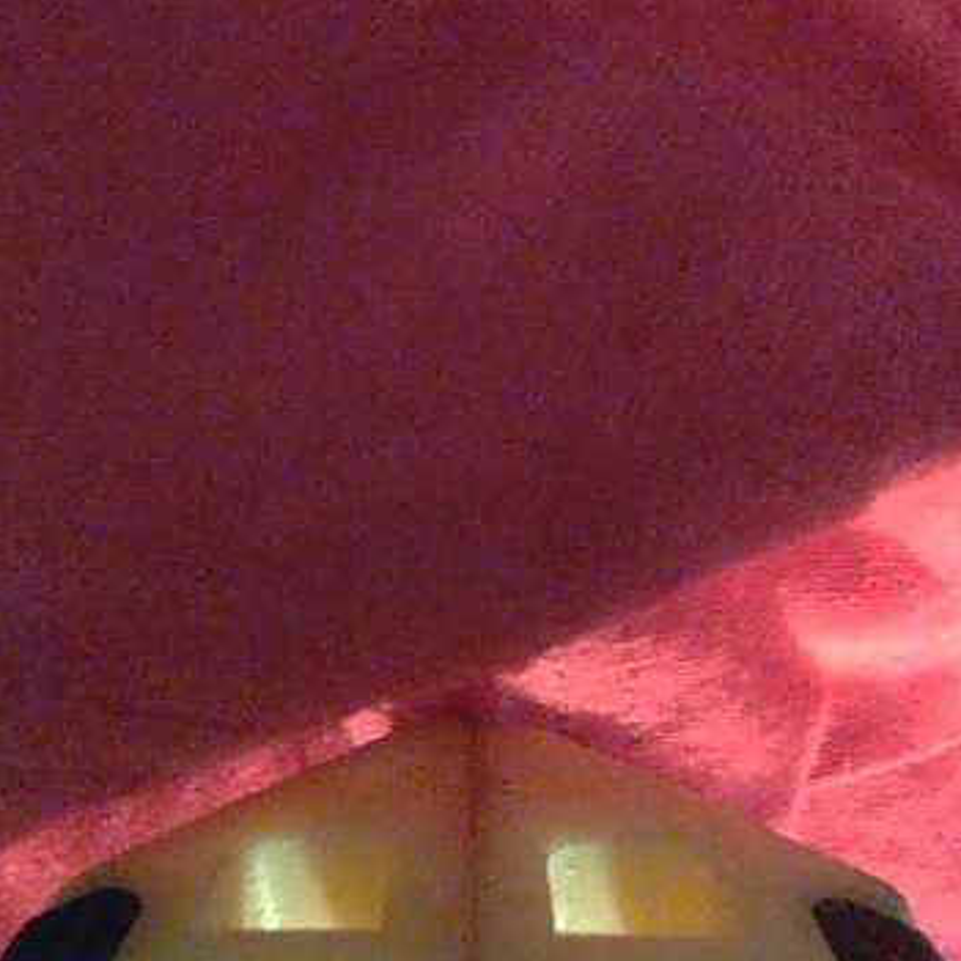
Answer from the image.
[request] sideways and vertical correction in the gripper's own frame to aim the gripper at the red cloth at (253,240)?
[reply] 1.6 cm to the left, then 4.7 cm up
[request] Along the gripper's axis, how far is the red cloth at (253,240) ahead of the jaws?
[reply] Around 0.7 cm
